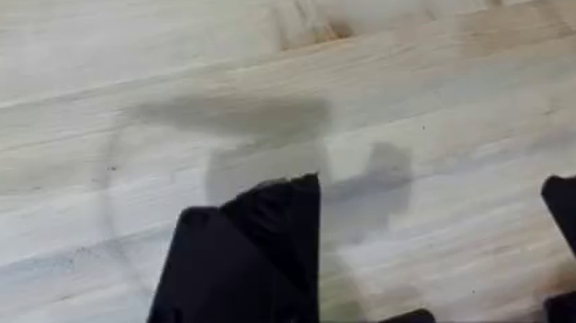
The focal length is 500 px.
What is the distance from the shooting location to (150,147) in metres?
0.48

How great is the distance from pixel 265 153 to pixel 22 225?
22.9 centimetres

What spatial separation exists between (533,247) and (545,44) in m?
0.22

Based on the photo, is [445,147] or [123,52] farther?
[445,147]

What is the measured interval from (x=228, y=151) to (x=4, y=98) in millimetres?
203

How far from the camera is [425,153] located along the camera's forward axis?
0.50m

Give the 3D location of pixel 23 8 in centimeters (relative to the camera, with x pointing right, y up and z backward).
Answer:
(-23.5, 13.7, -45.8)

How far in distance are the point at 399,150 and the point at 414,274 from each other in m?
0.13

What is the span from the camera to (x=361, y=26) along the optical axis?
0.49m

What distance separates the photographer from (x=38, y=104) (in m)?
0.46

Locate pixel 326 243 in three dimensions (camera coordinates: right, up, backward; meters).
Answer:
(0.040, -0.082, -0.497)

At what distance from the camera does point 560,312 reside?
19.84 inches

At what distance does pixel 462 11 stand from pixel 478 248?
24.9 centimetres

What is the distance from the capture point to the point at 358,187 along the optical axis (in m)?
0.50

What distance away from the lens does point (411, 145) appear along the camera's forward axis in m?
0.50

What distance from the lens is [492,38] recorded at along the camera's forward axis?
0.50m

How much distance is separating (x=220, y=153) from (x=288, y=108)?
0.259ft

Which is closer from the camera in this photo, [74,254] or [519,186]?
[74,254]

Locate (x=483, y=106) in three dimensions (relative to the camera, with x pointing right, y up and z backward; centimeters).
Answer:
(20.5, 5.7, -50.7)

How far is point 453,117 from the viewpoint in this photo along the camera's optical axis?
0.50 m
